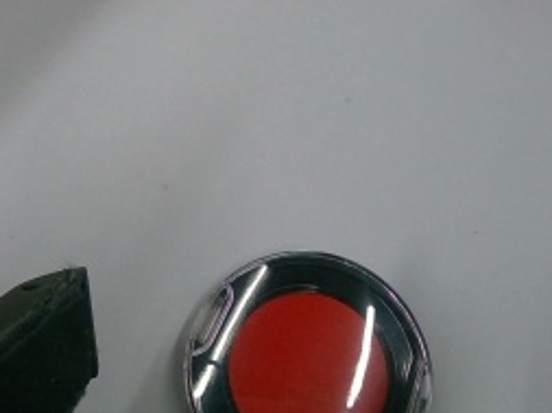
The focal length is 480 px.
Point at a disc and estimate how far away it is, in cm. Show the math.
Position in the image: (306, 374)
Opposite edges: (184, 378), (430, 378)
Span in the image = 430 - 184 = 246 px
Actual span ≈ 6.4 cm
Distance from the camera = focal length * actual span / span in the image = 480 * 6.4 / 246 = 12.5 cm
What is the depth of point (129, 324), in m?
0.13
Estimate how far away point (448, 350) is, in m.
0.14
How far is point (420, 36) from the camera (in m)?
0.19
